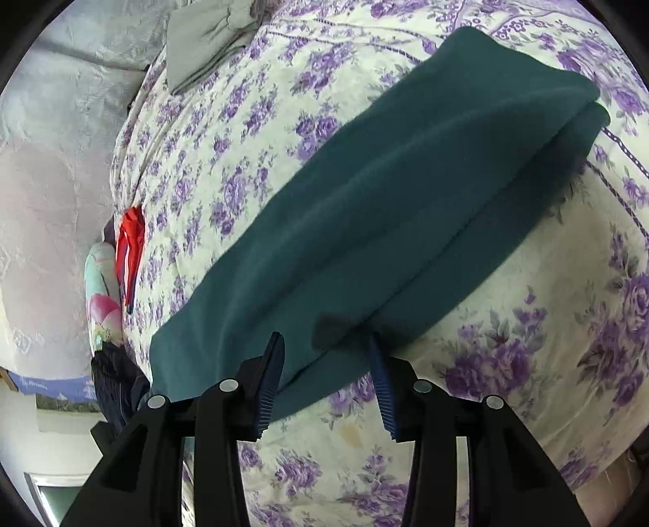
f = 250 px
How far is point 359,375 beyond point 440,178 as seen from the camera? 24 millimetres
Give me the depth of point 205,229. 249 millimetres
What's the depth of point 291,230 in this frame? 138 millimetres
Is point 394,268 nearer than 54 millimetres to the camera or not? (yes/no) No
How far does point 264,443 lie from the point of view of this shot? 169 millimetres
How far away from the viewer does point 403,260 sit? 108 millimetres
